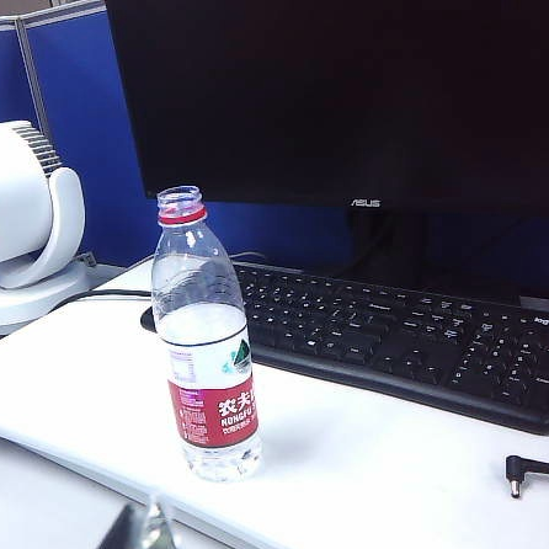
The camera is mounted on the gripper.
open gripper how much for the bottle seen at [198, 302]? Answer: 0.057 m
